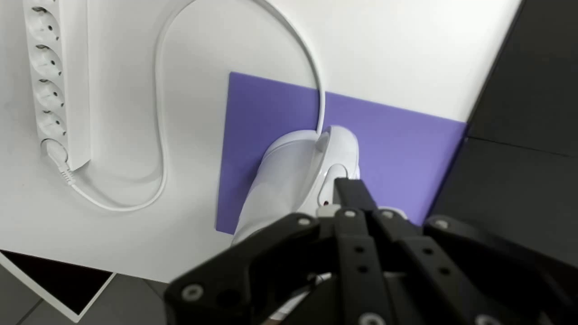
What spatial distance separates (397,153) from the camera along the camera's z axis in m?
0.421

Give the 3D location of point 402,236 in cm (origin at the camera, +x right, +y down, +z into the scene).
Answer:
(3.7, 2.4, 10.9)

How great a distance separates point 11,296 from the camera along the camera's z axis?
1.057m

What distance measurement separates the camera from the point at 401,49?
0.366 meters

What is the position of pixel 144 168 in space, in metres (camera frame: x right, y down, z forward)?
(-0.219, 0.006, 0.495)

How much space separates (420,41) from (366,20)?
63mm

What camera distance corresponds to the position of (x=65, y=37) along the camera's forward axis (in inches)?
15.31

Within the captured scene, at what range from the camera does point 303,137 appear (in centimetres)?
41.0

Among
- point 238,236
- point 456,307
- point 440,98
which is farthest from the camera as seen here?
point 440,98

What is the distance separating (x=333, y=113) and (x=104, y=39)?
11.78 inches

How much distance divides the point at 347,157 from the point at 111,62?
34.0 centimetres

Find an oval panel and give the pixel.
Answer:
(332, 178)

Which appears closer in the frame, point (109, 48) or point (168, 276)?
point (109, 48)

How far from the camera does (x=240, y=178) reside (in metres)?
0.478

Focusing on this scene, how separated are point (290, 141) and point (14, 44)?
0.384 meters

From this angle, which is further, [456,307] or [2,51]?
[2,51]

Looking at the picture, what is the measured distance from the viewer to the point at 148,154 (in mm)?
483

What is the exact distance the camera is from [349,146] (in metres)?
0.287
